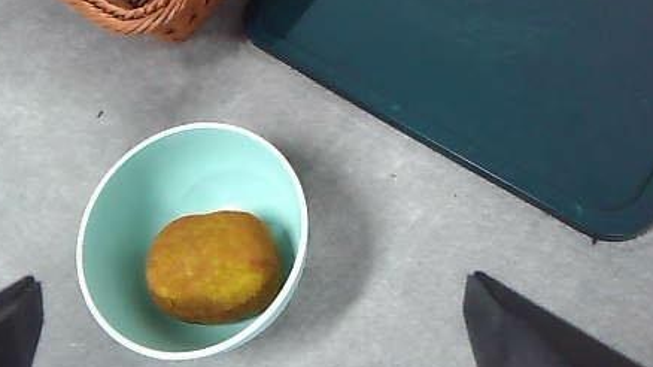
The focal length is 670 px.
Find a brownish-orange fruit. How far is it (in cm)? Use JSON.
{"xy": [213, 267], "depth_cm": 33.0}
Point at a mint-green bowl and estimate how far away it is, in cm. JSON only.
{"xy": [197, 167], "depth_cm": 37.9}
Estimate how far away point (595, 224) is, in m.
0.330
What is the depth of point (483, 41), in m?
0.394
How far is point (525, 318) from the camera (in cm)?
10.1
